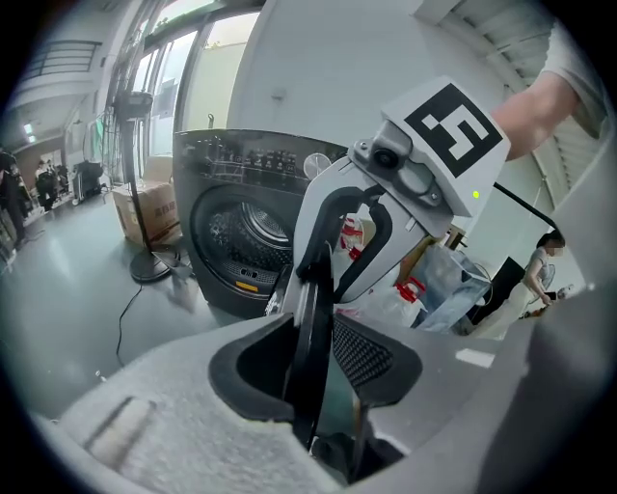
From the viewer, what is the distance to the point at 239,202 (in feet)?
1.284

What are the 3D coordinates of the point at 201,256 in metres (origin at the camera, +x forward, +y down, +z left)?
(0.527, 0.051, 0.454)

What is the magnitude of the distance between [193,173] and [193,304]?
727 millimetres

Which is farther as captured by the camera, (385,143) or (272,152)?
(272,152)

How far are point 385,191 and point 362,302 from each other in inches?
26.21

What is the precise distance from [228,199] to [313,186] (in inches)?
14.38

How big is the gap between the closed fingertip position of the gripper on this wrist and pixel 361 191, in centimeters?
10.2

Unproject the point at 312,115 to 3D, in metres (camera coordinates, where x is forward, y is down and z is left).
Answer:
(0.783, -0.858, -0.017)

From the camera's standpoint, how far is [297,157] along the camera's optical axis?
0.992ft

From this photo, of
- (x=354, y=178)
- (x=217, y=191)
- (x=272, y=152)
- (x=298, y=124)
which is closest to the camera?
(x=354, y=178)

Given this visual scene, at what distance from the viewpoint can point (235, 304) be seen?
2.128ft

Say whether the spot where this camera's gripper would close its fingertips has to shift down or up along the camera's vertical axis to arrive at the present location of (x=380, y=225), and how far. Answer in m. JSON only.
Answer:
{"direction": "up", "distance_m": 0.069}

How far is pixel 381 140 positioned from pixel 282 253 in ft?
1.517

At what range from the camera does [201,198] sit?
39.0cm

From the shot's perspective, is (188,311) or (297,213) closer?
(297,213)

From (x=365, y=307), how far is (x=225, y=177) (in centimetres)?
76.2

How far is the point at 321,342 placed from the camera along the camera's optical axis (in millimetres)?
90

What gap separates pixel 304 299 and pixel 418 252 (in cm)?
144.8

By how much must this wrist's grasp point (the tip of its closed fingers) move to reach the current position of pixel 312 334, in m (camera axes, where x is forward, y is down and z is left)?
(-0.017, 0.010, 0.006)

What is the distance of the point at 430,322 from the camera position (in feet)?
2.847

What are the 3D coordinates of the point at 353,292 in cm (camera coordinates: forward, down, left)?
(11.4, 4.0, -3.5)

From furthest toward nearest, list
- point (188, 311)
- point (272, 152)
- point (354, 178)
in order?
1. point (188, 311)
2. point (272, 152)
3. point (354, 178)

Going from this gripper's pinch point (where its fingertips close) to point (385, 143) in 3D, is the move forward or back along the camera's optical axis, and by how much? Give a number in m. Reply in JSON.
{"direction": "back", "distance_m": 0.031}

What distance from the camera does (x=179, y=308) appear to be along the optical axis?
62.1 centimetres

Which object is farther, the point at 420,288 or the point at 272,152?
the point at 420,288

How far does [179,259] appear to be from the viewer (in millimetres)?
871

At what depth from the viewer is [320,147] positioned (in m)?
0.291
